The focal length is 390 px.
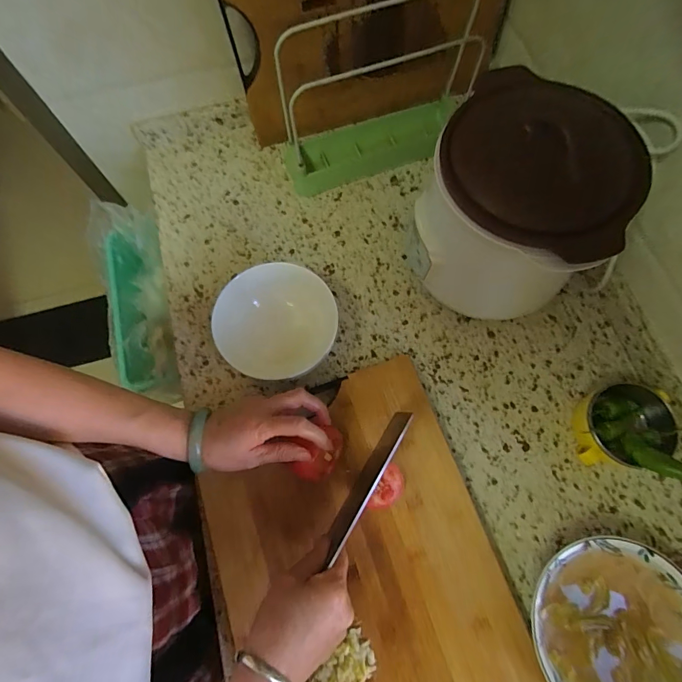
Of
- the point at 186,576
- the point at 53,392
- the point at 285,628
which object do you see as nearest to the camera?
the point at 285,628

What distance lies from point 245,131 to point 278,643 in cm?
69.3

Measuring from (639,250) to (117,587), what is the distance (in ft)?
2.00

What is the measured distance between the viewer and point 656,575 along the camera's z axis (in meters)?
0.40

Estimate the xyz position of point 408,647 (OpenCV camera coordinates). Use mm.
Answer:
(70, 316, 405)

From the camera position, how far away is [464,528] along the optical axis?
43.6cm

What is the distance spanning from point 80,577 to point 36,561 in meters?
0.04

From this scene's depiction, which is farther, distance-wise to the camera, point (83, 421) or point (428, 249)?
point (428, 249)

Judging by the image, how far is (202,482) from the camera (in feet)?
1.53

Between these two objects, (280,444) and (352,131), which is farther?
(352,131)

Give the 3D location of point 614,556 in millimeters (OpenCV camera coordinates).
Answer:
(285, 225, 410)

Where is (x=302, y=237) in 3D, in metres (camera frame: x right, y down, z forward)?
(-0.058, -0.156, 0.594)

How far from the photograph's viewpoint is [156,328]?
614mm

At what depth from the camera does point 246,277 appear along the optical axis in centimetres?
50.1

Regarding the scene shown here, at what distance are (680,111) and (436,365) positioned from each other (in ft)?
1.17

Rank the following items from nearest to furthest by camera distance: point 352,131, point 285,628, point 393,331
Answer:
point 285,628 → point 393,331 → point 352,131

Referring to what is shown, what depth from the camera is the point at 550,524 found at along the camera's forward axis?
0.46 m

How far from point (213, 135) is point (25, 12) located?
9.99 inches

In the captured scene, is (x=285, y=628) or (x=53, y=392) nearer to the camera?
(x=285, y=628)

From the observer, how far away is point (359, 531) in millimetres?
435

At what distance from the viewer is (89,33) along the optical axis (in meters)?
0.49

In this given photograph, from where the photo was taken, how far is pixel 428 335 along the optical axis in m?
0.54

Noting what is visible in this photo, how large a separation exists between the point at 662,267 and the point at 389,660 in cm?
53.0
